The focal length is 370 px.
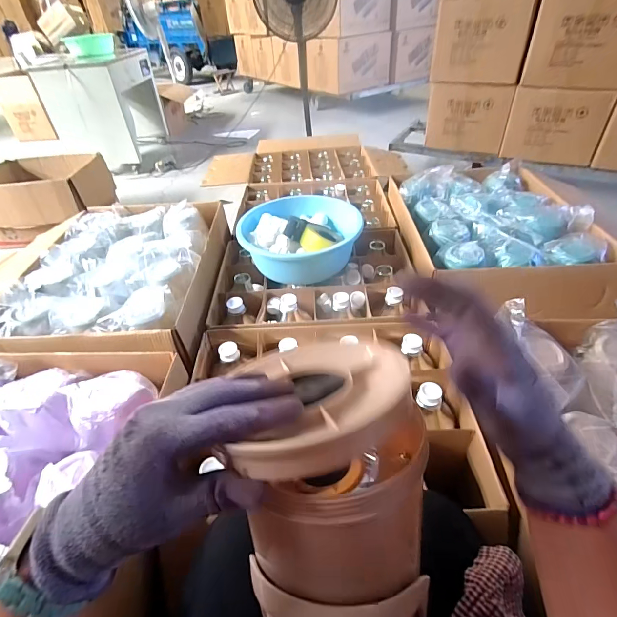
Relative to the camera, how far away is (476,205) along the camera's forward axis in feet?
4.158

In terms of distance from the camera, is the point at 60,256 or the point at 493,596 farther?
the point at 60,256

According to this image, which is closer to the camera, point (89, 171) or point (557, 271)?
point (557, 271)

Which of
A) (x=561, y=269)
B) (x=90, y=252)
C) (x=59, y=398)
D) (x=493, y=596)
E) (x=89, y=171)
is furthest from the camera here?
(x=89, y=171)

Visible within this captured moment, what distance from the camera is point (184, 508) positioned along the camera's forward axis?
8.56 inches

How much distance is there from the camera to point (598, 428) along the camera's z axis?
61.8cm

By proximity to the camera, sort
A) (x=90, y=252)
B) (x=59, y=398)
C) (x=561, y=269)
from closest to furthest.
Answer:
(x=59, y=398), (x=561, y=269), (x=90, y=252)

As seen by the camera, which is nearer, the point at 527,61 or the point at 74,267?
the point at 74,267

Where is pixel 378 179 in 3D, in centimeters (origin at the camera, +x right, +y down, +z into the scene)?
(30.8, -56.6, 163.4)

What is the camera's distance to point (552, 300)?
3.365 ft

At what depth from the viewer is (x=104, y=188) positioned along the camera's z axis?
200.3 cm

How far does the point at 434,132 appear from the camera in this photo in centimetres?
236.1

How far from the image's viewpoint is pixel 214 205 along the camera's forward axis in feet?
4.236

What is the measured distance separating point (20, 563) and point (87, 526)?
0.039m

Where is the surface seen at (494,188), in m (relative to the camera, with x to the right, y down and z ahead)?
(0.679, -0.440, 1.356)

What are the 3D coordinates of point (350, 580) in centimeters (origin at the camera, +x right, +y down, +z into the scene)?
(3.1, 20.0, 27.3)

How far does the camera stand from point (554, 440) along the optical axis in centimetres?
23.9

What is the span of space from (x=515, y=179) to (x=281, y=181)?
0.960 meters

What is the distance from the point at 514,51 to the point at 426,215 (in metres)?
1.407

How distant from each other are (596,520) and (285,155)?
6.293ft

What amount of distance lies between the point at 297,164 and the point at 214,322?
105.8cm

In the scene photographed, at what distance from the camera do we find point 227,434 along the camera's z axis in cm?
22.1

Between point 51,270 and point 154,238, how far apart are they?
281mm
